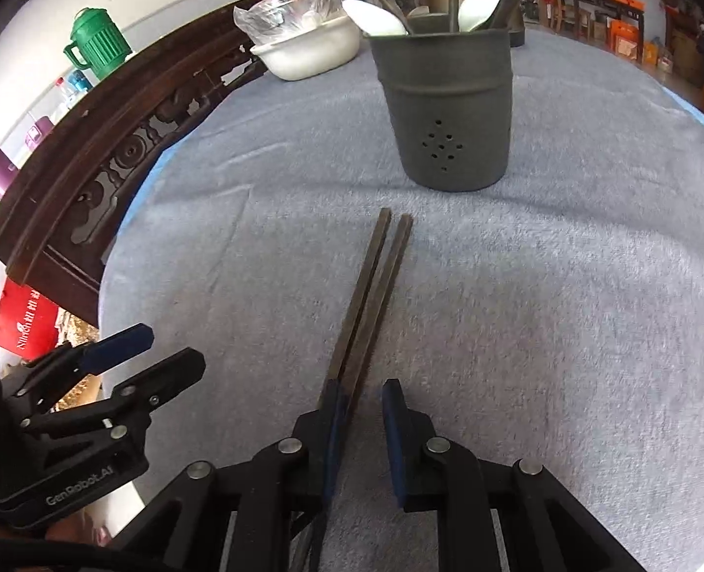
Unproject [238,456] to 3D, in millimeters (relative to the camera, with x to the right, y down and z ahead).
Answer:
(-58, 85, 128)

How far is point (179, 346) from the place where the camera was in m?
0.177

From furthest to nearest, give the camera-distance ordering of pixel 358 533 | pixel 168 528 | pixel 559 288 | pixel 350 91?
pixel 350 91 → pixel 559 288 → pixel 358 533 → pixel 168 528

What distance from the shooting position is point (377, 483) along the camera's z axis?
10.6 centimetres

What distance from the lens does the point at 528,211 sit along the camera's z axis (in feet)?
0.493

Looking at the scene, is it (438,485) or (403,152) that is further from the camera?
(403,152)

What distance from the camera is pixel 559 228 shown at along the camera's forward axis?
13.9 cm

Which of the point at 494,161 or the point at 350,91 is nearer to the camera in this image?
the point at 494,161

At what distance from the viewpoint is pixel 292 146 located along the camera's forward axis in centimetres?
26.0

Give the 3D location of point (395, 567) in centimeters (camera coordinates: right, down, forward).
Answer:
(1.7, 11.5, 8.3)

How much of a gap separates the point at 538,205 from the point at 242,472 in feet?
0.627

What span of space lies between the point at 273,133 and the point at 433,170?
0.693 feet

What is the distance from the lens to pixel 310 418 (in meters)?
0.091

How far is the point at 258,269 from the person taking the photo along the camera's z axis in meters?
0.188

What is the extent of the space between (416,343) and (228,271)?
13.6 cm

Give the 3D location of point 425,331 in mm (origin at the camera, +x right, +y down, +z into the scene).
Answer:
(34, 21, 135)

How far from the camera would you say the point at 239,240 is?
20.9cm

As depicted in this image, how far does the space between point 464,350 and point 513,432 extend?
43mm

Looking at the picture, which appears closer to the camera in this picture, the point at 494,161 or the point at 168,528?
the point at 168,528

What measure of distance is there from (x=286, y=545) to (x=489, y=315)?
0.122 metres

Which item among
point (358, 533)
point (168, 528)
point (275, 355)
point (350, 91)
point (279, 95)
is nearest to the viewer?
point (168, 528)

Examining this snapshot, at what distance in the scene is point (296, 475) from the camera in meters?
0.067

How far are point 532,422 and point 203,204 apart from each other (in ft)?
0.994
